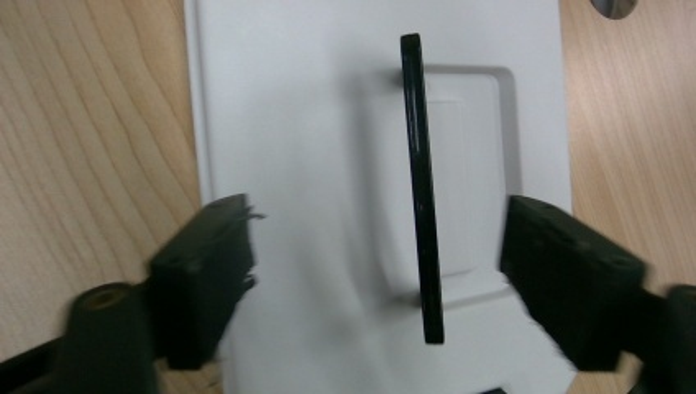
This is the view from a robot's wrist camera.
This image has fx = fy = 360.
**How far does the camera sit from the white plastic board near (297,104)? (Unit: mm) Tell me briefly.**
Roughly 165 millimetres.

